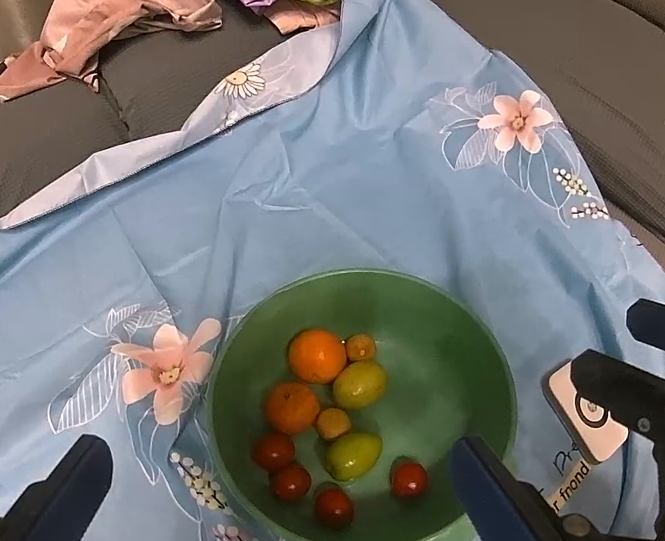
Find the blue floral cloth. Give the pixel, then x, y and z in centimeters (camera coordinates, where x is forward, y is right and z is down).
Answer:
[351, 169], at (53.1, 2.7, -13.5)

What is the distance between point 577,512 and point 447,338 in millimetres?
197

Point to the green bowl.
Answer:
(484, 348)

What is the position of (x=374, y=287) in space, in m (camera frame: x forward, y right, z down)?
(0.320, 0.033, 0.013)

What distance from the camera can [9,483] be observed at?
24.0 cm

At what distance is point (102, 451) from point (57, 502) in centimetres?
2.6

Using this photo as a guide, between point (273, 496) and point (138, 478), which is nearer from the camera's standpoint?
point (273, 496)

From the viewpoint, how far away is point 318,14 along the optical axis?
0.570 meters

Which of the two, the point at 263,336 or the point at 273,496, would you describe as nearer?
the point at 273,496

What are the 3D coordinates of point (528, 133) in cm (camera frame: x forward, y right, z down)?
(51.3, 28.3, -20.2)

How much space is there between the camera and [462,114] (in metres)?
0.570

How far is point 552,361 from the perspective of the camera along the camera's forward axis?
1.152 feet

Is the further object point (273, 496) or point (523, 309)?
point (523, 309)

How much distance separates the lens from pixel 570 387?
317mm

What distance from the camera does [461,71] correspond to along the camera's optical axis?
579mm

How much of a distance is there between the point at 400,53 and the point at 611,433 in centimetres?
59.2

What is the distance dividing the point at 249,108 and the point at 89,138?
22.7cm

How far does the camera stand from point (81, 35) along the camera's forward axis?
398mm

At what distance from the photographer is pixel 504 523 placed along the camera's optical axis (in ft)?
0.238
